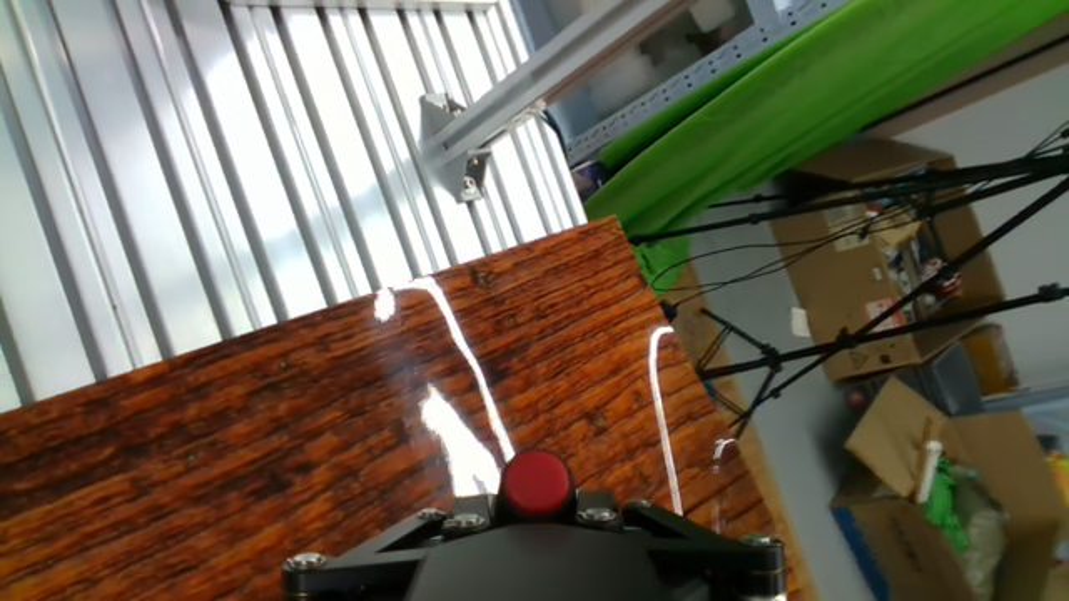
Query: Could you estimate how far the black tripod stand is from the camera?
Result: 2.021 m from the camera.
